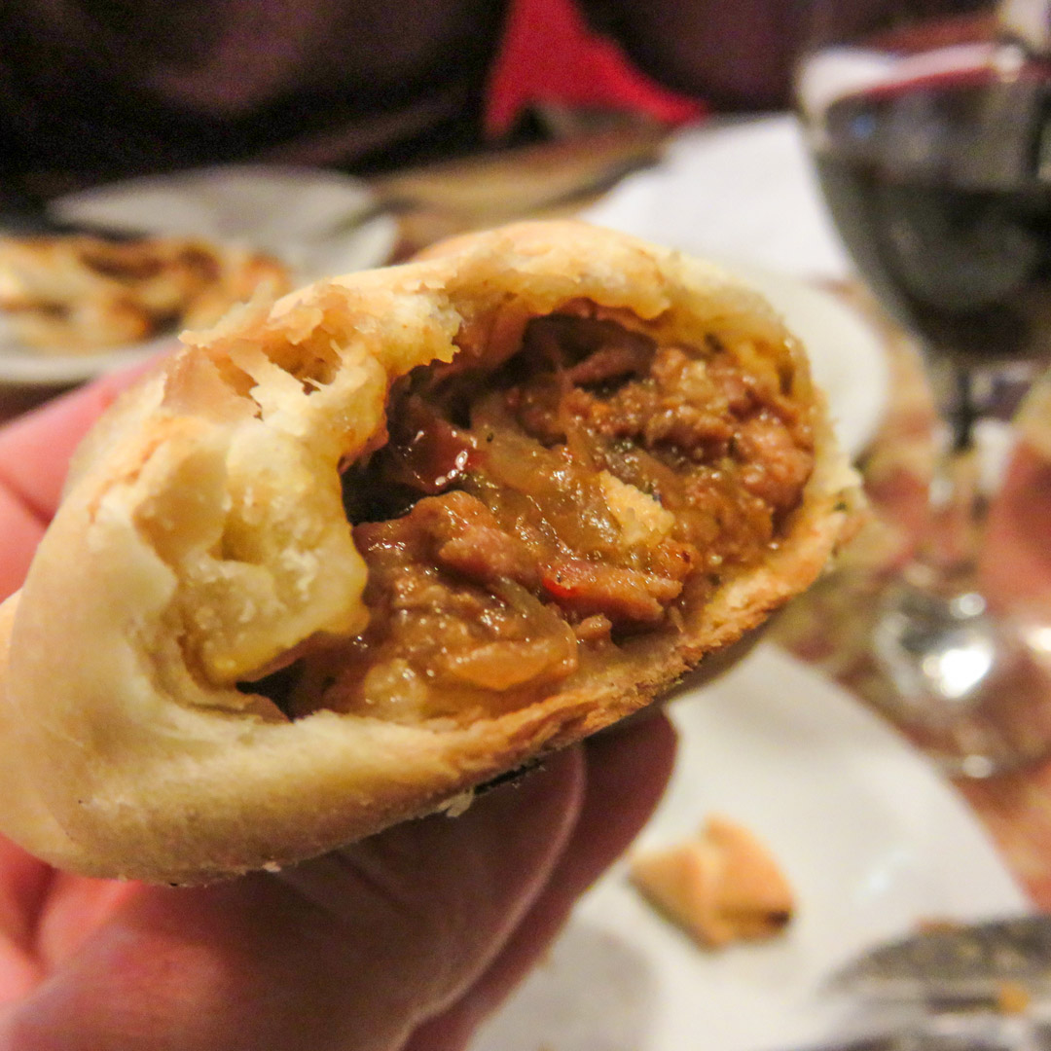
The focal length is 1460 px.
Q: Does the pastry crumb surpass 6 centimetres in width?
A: No
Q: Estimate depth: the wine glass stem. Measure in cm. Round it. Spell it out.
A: Thirty-eight centimetres
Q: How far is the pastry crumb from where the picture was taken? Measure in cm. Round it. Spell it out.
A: Thirty-one centimetres
